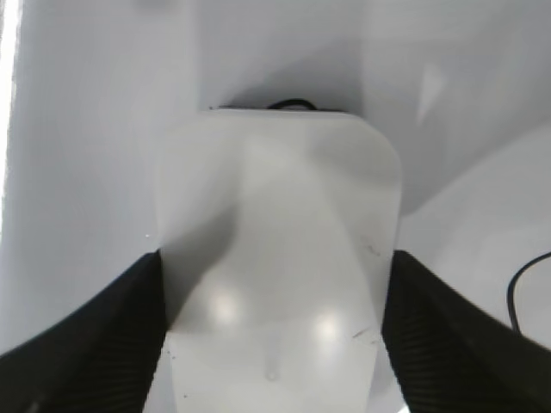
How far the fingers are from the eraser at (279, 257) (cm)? Roughly 1.5cm
